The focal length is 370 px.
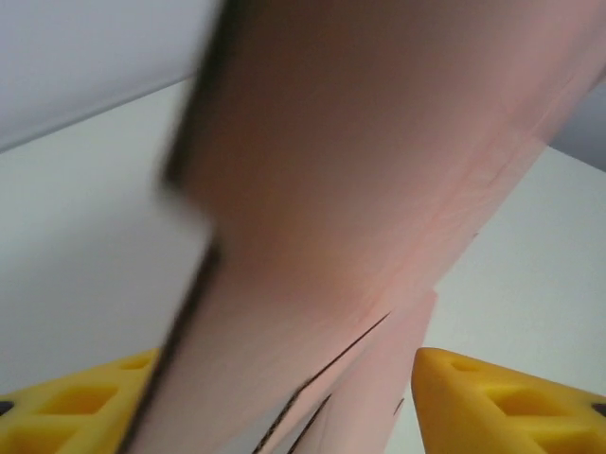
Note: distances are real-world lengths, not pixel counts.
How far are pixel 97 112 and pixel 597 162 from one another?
825 mm

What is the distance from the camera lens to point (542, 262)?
1.455 ft

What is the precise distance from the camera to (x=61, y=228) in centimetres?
38.9

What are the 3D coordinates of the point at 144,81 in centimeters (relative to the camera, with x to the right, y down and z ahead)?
(-25.0, -23.4, 59.5)

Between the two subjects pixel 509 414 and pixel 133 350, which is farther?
pixel 133 350

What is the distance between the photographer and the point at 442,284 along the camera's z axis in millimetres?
402

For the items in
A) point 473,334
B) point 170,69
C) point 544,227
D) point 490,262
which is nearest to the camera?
point 473,334

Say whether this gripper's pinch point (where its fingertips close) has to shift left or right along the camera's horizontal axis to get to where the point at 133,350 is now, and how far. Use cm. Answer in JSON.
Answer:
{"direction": "left", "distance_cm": 14.4}

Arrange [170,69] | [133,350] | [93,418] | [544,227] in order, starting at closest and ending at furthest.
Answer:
1. [93,418]
2. [133,350]
3. [544,227]
4. [170,69]

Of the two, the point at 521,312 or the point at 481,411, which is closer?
the point at 481,411

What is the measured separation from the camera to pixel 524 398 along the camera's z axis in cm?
7.1

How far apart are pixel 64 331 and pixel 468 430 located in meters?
0.35

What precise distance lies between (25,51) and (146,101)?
15.7 centimetres

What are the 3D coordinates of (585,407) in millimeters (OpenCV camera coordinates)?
(49, 31, 63)

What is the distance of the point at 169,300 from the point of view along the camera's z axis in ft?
1.16

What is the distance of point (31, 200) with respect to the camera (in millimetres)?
408

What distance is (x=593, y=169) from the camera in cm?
60.3

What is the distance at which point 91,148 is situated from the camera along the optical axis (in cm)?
47.7

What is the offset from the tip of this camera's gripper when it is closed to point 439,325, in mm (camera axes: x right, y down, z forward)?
(137, 64, 275)

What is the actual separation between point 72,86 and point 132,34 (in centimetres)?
11.4

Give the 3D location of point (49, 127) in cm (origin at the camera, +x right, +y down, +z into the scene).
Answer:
(-34.6, -13.8, 50.9)

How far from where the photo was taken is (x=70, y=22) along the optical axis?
46.2 cm

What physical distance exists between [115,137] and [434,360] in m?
0.52

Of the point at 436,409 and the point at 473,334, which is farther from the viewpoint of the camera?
the point at 473,334

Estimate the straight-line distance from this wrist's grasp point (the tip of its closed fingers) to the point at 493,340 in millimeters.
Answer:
340

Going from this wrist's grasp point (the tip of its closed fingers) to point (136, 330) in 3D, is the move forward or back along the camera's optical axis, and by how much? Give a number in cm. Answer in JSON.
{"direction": "forward", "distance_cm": 23.6}

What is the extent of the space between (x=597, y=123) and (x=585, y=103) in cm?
3.9
